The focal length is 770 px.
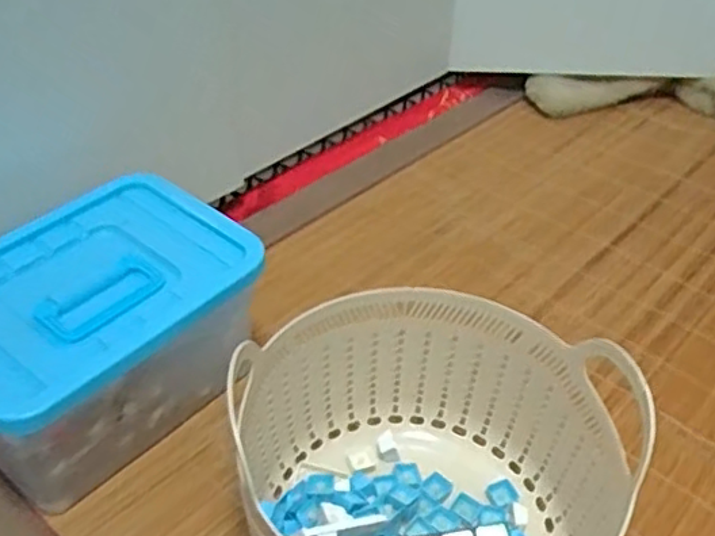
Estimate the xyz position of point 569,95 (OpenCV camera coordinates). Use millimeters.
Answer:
(279, -227, 1013)

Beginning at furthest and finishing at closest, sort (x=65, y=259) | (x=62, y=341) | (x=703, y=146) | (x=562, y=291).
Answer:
1. (x=703, y=146)
2. (x=562, y=291)
3. (x=65, y=259)
4. (x=62, y=341)

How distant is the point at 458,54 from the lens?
1023 millimetres

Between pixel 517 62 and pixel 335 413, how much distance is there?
2.160 feet

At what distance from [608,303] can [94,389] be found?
1.566ft

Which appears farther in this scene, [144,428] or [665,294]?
[665,294]

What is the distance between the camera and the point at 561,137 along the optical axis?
3.143ft

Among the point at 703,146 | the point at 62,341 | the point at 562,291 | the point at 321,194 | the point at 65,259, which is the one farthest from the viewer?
the point at 703,146

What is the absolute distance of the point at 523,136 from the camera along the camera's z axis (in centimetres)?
95.1

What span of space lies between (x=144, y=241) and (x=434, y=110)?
0.56 m

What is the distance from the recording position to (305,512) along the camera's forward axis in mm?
512

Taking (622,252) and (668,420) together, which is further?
(622,252)

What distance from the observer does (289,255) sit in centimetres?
74.9

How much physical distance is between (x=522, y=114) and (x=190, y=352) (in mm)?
623

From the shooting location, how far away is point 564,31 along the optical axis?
103.8cm

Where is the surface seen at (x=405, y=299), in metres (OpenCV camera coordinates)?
(0.034, 0.023, 0.537)

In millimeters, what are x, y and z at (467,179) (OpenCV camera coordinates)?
(124, -99, 864)

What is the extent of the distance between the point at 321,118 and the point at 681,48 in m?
0.52

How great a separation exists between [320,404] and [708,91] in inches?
30.47

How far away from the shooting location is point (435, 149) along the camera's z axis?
36.58 inches

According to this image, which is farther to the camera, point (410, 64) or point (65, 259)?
point (410, 64)

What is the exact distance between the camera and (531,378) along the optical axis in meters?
0.53

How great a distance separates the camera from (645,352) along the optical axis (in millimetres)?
676
